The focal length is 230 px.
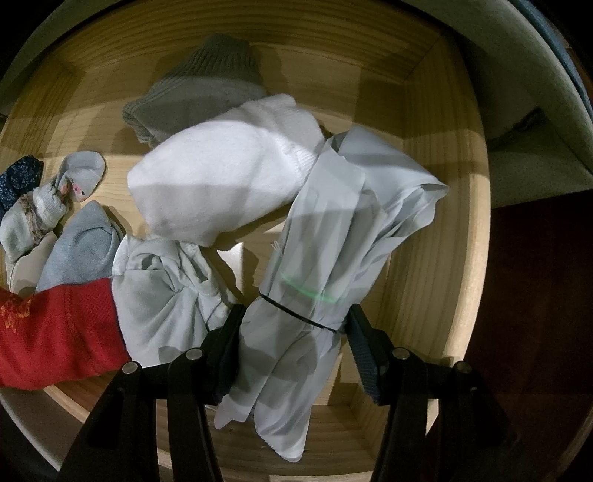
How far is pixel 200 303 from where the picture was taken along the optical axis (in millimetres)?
104

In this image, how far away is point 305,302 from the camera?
3.52 inches

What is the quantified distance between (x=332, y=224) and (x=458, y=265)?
0.06 m

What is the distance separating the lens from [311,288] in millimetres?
89

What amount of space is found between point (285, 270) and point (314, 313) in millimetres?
21

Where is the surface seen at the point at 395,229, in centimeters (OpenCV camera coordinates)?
(4.1, -0.7, 8.7)

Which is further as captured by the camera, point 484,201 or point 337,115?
point 337,115

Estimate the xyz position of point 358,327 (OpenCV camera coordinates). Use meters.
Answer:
(0.026, 0.033, 0.087)

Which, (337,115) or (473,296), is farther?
(337,115)

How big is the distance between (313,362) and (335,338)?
0.01 metres

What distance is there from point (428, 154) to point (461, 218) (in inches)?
1.96

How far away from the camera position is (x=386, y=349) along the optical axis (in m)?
0.07

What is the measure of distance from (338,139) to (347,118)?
2.41 inches

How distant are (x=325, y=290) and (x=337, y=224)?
2.6cm

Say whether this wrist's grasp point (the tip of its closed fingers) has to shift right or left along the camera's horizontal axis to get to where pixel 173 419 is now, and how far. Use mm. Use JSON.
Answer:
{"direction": "left", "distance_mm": 34}

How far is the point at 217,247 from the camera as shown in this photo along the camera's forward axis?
0.438 feet

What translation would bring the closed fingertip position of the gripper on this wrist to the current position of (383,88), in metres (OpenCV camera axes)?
(0.069, -0.161, 0.009)

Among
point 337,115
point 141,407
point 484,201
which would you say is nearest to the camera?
point 141,407

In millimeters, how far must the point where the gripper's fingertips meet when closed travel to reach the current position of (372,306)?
54

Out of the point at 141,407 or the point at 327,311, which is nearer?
the point at 141,407

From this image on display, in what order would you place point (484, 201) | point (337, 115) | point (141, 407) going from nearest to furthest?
point (141, 407) → point (484, 201) → point (337, 115)

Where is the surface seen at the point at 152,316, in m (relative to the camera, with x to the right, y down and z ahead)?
(-0.070, 0.034, 0.092)

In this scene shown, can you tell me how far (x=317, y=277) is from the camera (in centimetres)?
8.9

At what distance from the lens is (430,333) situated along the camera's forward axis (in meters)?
0.09

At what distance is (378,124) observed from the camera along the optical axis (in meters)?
0.14

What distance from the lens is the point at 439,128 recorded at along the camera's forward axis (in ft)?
0.32

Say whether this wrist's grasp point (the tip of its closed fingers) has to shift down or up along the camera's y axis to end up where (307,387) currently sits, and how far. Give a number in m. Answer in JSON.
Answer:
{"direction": "down", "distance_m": 0.024}
